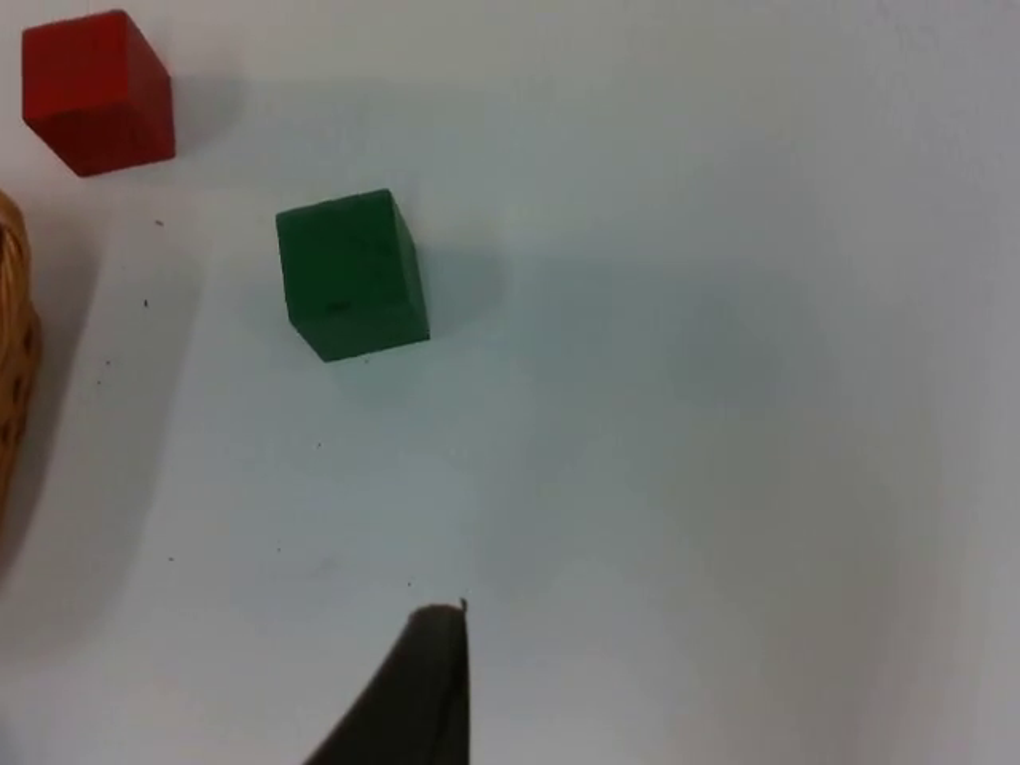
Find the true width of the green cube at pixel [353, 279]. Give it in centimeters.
Approx. 5.6 centimeters.
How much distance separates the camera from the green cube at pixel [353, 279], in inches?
Approx. 15.2 inches.
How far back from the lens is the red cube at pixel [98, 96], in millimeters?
Approx. 426 millimeters.
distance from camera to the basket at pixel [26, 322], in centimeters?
Approx. 41.7 centimeters.
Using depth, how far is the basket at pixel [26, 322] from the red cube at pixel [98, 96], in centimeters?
Approx. 10.3 centimeters.
